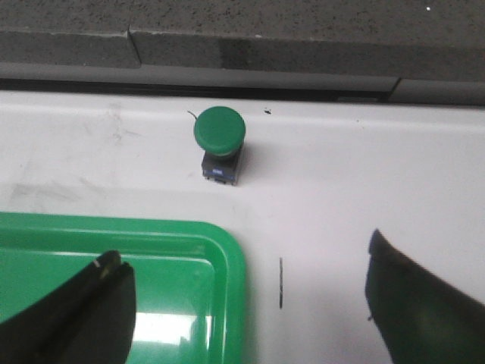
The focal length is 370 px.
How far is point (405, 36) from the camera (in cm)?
27.5
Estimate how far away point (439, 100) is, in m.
0.364
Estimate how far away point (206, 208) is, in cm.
32.2
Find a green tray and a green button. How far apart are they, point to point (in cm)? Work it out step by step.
Green tray: at (187, 265), depth ~ 30.3 cm
Green button: at (220, 129), depth ~ 26.9 cm
Gap in the image plane ~ 11.0 cm
Depth gap = 30.3 - 26.9 = 3.4 cm
Distance = sqrt(gap in the image plane**2 + depth gap**2) = sqrt(11.0**2 + 3.4**2) = 11.5 cm
